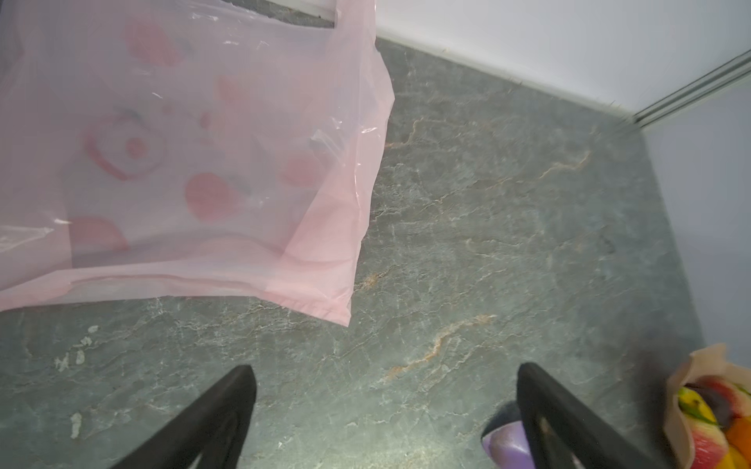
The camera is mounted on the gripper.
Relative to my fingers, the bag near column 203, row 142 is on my left.
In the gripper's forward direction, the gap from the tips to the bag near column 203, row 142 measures 0.238 metres.
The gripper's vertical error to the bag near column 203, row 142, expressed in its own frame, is 0.038 metres up.
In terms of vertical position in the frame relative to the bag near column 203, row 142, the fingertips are further down.
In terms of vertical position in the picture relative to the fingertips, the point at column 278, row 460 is further down.
